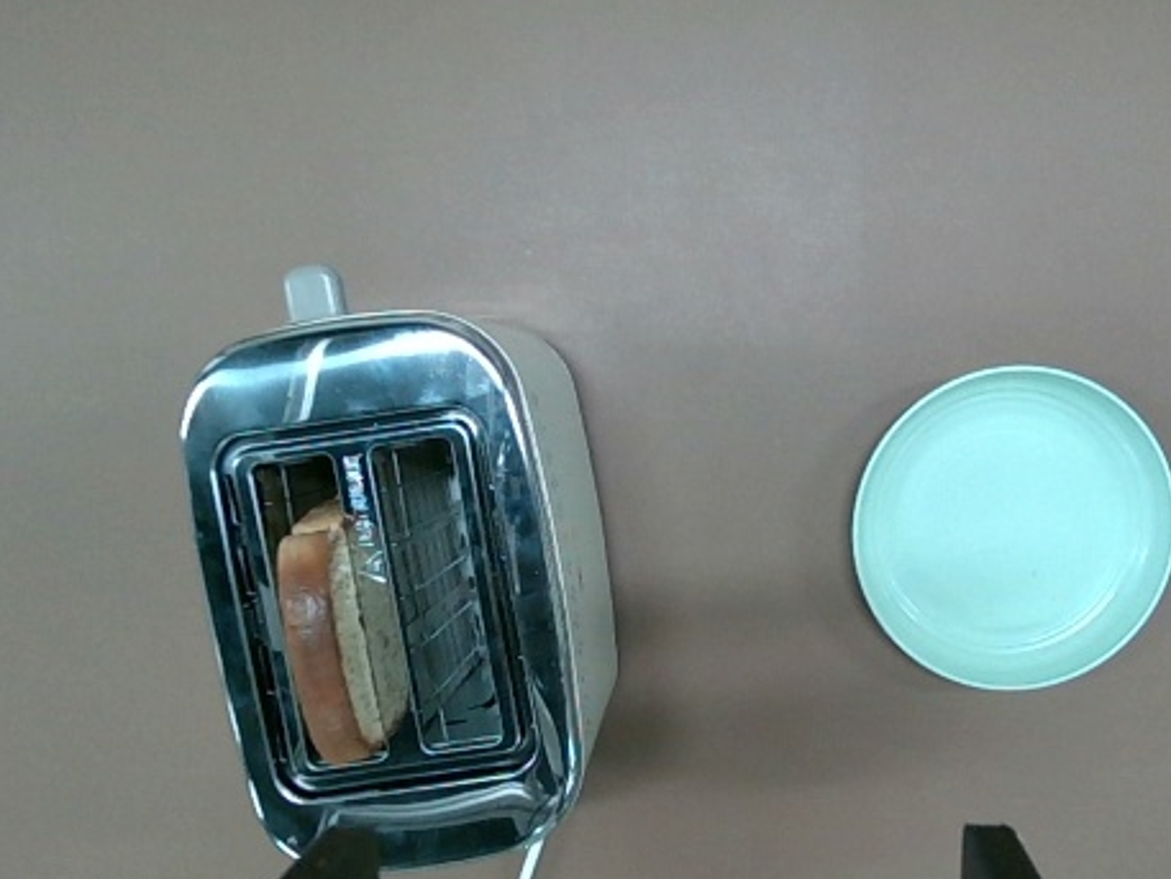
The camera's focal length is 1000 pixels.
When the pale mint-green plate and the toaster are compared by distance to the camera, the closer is the toaster.
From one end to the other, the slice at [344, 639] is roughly one hundred six millimetres.
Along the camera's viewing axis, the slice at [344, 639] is four hundred millimetres out.
